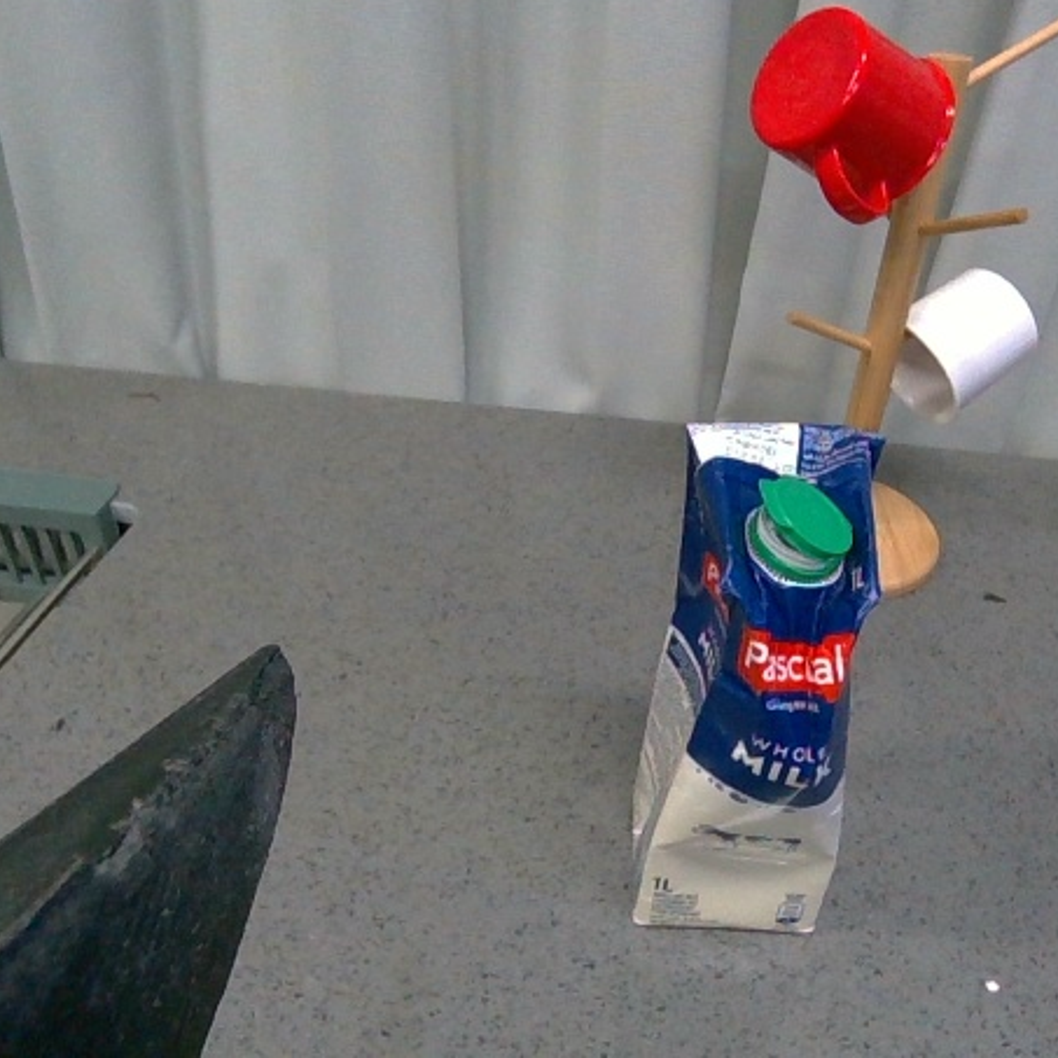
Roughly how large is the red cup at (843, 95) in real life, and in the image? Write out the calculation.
Physical size ≈ 9.3 cm
Edges: (782, 36), (925, 174)
Size in pixels = √((925 − 782)² + (174 − 36)²) = 199 px
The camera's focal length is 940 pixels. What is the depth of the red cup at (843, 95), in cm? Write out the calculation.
Distance from the camera = focal length × physical size ÷ size in pixels = 940 × 9.3 ÷ 199 = 43.9 cm
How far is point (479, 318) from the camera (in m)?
0.715
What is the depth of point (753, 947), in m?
0.376
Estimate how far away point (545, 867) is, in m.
0.399
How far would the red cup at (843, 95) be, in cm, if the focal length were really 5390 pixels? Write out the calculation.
Distance from the camera = focal length × physical size ÷ size in pixels = 5390 × 9.3 ÷ 199 = 251.9 cm
